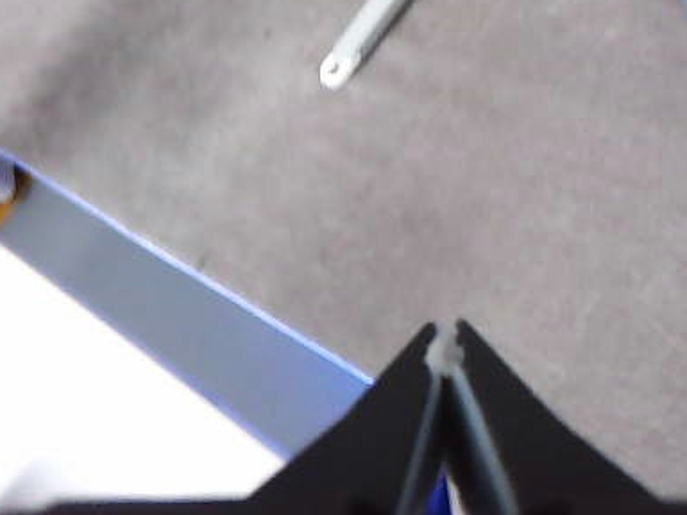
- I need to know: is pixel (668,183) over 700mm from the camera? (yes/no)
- no
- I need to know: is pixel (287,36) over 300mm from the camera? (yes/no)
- yes
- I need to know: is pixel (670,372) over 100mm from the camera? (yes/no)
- yes
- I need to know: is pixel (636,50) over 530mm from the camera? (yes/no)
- no
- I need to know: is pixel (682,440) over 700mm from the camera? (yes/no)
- no
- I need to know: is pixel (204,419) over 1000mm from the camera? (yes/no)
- no
